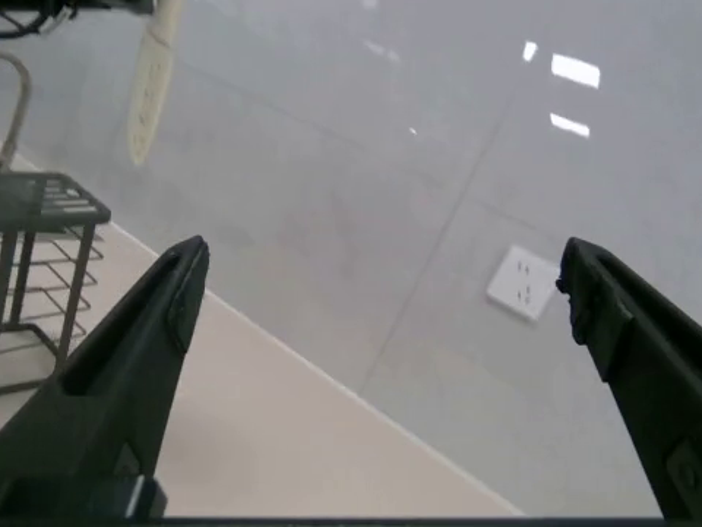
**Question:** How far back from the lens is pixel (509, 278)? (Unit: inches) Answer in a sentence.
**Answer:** I'd say 28.0 inches.

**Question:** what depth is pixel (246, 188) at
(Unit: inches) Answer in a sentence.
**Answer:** It's 37.0 inches away.

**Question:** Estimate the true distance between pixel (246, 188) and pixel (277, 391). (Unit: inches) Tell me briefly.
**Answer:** About 17.7 inches, straight-line.

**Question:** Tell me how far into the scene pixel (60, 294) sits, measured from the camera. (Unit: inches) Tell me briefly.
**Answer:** Approximately 26.0 inches.

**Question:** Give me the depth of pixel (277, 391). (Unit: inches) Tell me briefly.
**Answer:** About 25.4 inches from the camera.

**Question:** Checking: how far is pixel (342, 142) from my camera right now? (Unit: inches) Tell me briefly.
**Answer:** Roughly 32.4 inches.

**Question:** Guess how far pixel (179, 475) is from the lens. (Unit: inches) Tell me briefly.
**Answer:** Depth: 18.4 inches.

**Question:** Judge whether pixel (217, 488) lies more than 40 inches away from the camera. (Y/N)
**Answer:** N

